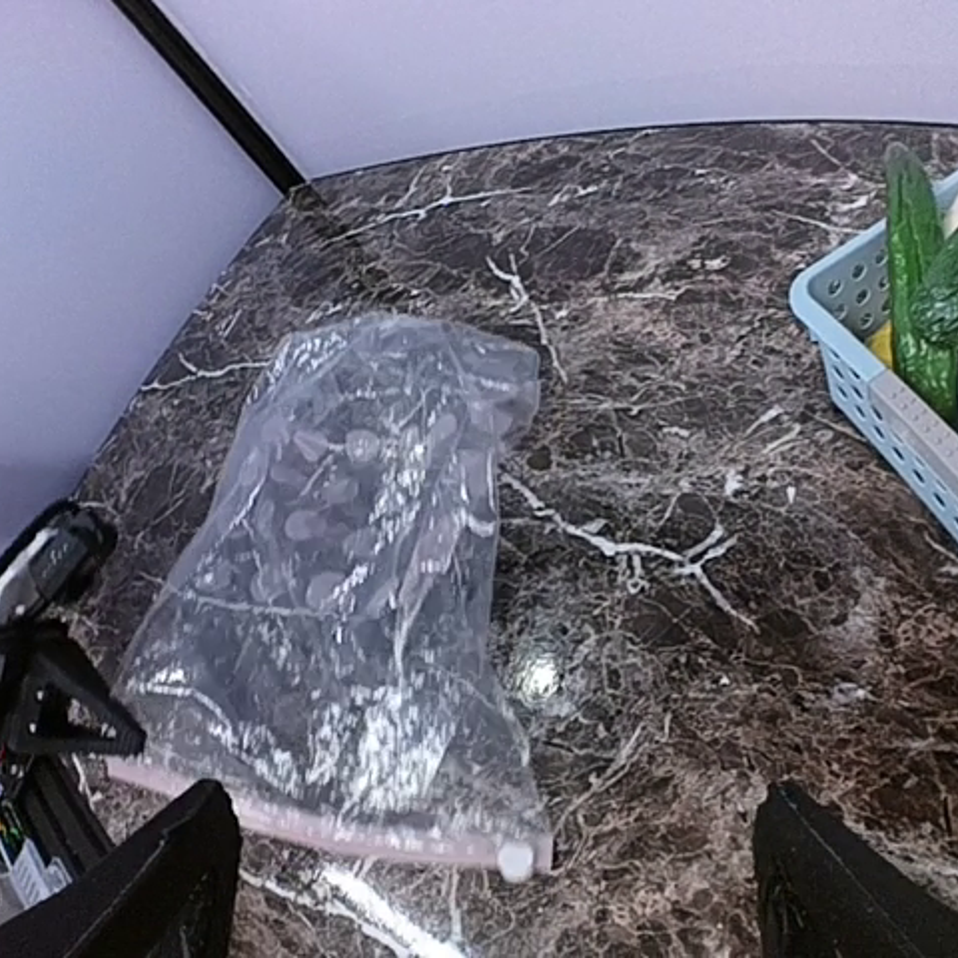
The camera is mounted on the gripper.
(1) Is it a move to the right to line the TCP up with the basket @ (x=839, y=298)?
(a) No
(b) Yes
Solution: b
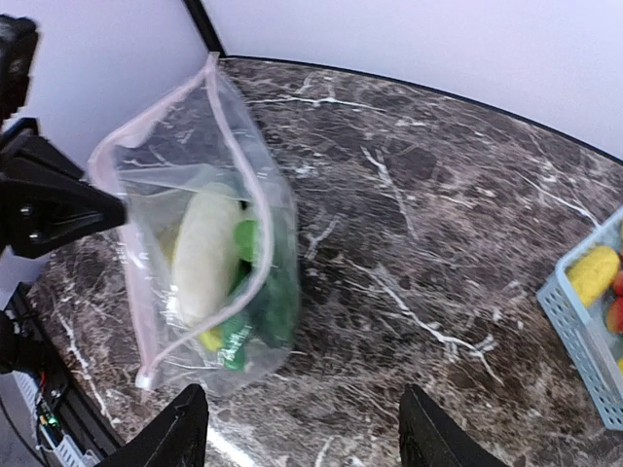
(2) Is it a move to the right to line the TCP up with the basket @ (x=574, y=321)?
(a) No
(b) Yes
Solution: b
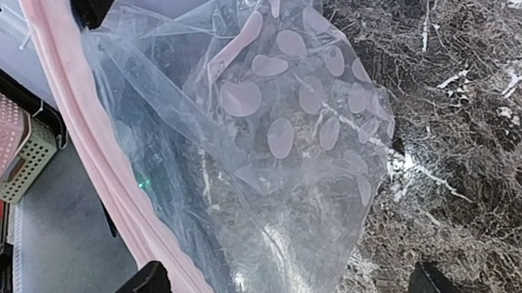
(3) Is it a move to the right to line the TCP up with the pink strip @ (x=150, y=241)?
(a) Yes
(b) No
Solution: b
